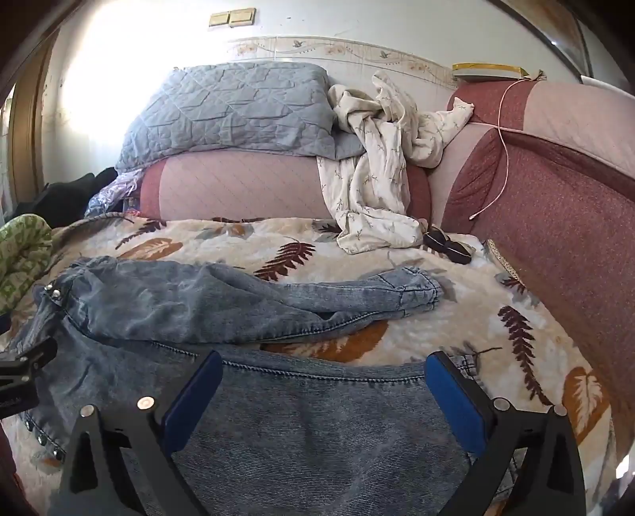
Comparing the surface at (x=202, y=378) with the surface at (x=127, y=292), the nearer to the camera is the surface at (x=202, y=378).
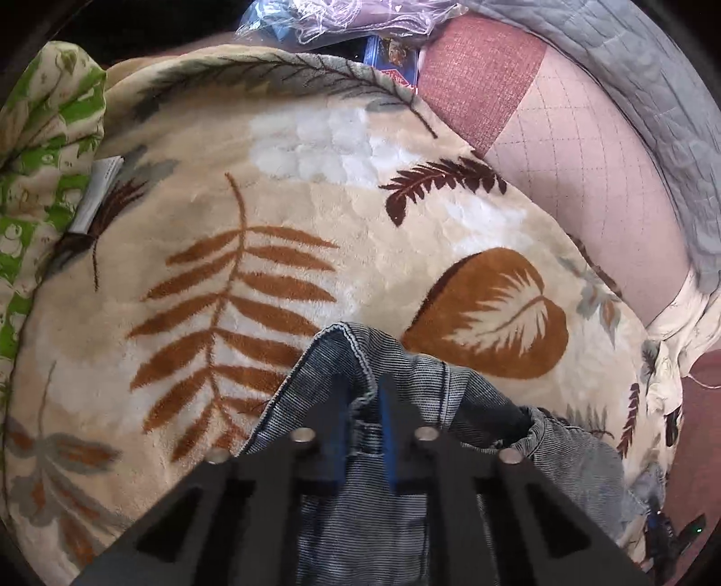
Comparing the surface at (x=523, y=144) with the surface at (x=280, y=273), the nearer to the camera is the surface at (x=280, y=273).
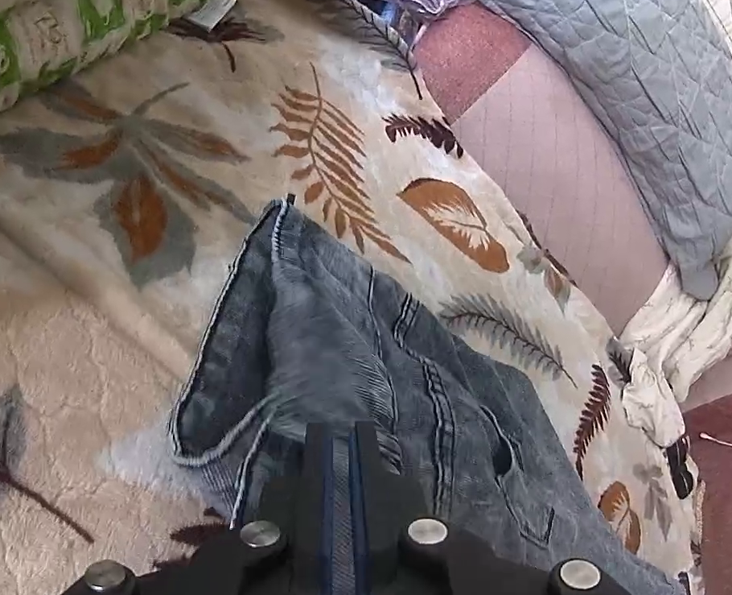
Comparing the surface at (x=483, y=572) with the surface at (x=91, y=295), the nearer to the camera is the surface at (x=483, y=572).
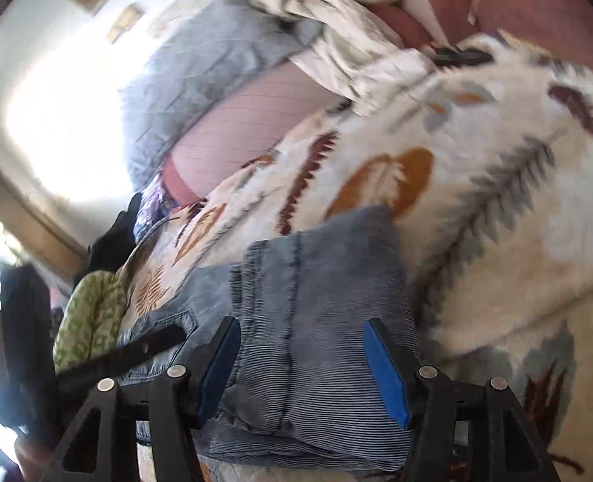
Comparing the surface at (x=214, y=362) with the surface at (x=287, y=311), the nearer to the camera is the surface at (x=214, y=362).
